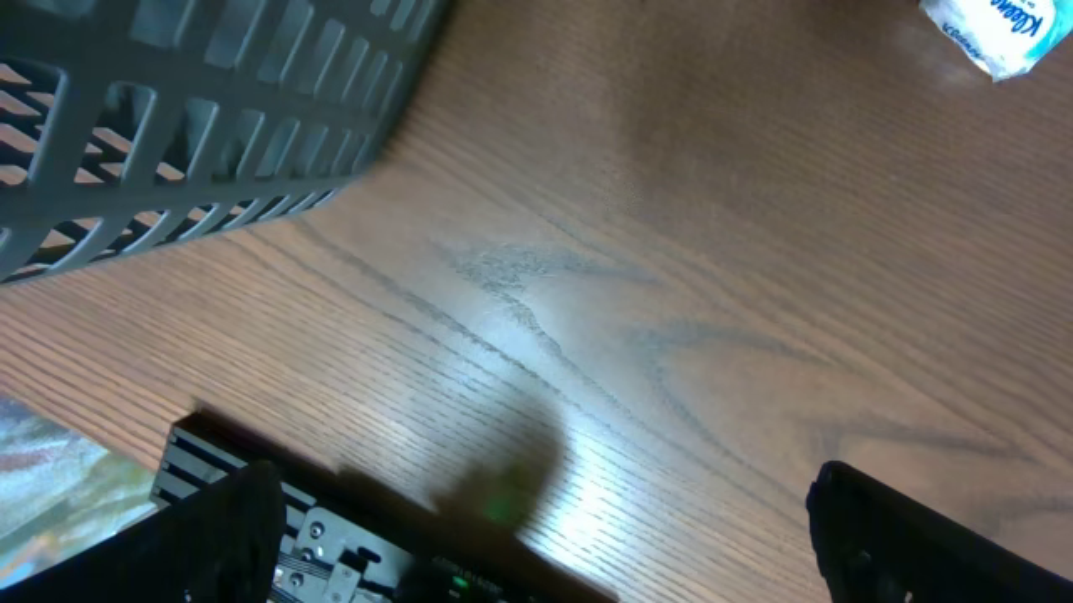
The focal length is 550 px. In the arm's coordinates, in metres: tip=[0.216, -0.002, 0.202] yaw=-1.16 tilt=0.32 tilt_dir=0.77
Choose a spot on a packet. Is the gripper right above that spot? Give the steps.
Packet: pixel (1008, 32)
Going straight down, the gripper lands at: (583, 304)
Error right in the image ≈ 0.182 m
Error up in the image ≈ 0.128 m
Image right, in the arm's axes = (cos(yaw), sin(yaw)) = (cos(-1.16), sin(-1.16)) = (0.399, -0.917)
Image up, in the arm's axes = (-sin(yaw), cos(yaw)) = (0.917, 0.399)
Move = error right × image right + error up × image up = 0.182 × (0.399, -0.917) + 0.128 × (0.917, 0.399) = (0.190, -0.116) m
Target = tip + move = (0.216, -0.002) + (0.190, -0.116) = (0.406, -0.118) m
Length of the move = √(0.190² + (-0.116)²) = 0.223 m
Lined up (within 0.02 m)? 0.223 ≥ 0.02, so no
